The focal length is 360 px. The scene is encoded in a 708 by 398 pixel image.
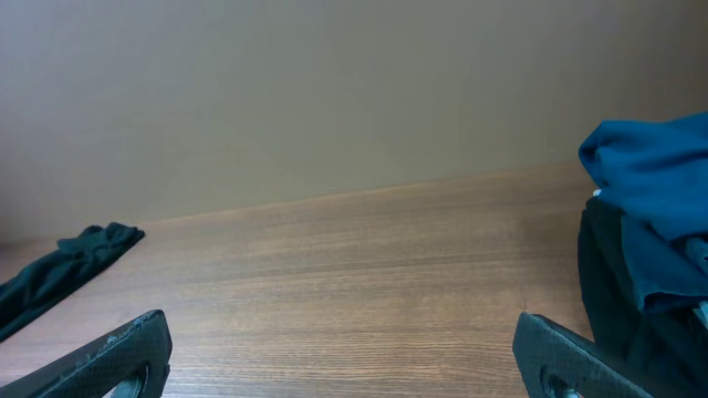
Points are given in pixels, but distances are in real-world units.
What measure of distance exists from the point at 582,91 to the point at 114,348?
610mm

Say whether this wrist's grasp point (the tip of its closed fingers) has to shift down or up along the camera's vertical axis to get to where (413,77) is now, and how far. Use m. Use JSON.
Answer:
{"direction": "up", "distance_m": 0.215}

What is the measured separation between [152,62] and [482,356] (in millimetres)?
631

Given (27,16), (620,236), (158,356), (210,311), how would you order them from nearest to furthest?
(158,356) → (620,236) → (210,311) → (27,16)

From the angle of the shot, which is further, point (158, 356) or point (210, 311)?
point (210, 311)

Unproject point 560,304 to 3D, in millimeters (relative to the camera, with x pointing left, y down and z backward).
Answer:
(-190, 96, -321)

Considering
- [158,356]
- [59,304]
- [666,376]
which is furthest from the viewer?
[59,304]

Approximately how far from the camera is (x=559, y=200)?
0.474m

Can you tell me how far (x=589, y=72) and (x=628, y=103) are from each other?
7.8 centimetres

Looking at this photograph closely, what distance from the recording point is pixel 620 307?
282 millimetres

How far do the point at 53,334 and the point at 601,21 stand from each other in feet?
2.704

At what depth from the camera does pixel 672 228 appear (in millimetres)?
239

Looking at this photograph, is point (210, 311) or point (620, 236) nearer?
point (620, 236)

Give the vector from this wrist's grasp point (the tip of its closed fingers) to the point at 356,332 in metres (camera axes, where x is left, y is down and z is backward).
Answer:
(-0.006, 0.096, -0.254)

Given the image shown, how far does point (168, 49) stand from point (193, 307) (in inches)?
15.97

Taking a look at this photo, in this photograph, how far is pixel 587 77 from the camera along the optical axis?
502 millimetres

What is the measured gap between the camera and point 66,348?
0.429 m

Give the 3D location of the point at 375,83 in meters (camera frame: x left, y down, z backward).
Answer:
(-0.038, -0.176, -0.549)

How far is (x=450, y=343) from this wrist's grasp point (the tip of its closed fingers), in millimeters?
251

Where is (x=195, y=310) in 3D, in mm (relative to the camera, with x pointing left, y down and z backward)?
(191, 138, -440)

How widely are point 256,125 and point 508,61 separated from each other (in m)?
0.407

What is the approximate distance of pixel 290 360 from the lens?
33.4 cm

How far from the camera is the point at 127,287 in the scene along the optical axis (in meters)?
0.526

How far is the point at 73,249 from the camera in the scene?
24.12 inches

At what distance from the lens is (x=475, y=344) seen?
305 mm

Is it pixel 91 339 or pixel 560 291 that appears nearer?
pixel 560 291

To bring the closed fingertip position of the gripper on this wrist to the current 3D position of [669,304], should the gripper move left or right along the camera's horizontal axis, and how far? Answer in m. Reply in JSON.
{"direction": "right", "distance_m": 0.214}
